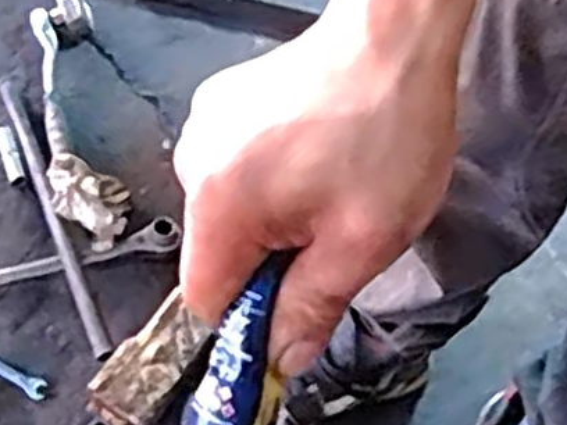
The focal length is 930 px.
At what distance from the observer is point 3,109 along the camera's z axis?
3.832ft

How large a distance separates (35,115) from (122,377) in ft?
1.33

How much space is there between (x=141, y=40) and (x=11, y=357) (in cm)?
50.1

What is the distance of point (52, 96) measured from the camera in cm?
114.4

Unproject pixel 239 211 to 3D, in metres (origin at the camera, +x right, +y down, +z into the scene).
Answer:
(-0.014, 0.000, 0.283)

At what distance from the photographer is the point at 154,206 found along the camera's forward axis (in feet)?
3.69

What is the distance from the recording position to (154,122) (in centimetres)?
118.2

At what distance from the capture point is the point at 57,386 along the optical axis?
3.179 feet

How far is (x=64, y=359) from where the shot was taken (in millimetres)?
988

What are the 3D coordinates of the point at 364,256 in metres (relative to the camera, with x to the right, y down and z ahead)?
(0.023, 0.013, 0.282)

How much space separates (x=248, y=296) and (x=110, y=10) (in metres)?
1.06

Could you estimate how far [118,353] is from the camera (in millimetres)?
933

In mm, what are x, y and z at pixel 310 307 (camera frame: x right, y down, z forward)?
(8, 30, 302)

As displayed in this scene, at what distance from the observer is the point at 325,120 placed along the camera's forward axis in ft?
0.91

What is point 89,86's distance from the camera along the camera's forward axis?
3.986 feet
